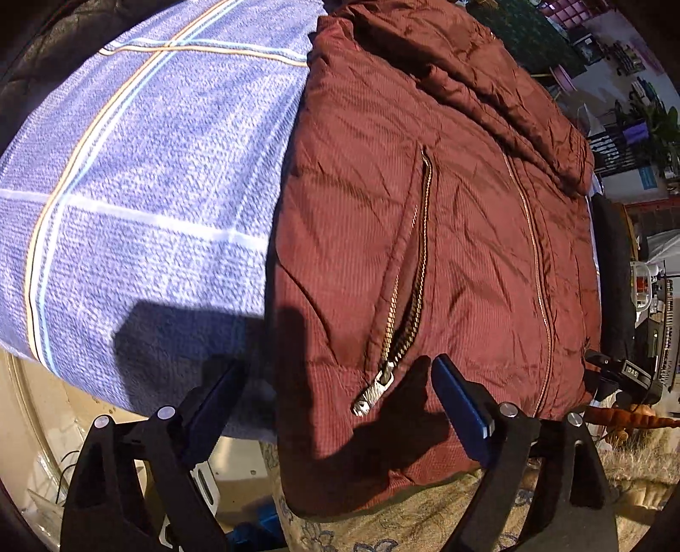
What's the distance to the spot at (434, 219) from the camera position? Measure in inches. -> 5.8 inches
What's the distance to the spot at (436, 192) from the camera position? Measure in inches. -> 6.0 inches
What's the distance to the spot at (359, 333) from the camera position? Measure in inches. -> 4.5 inches
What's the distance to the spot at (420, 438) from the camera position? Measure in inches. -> 4.5 inches
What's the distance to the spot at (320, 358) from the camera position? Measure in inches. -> 4.1 inches
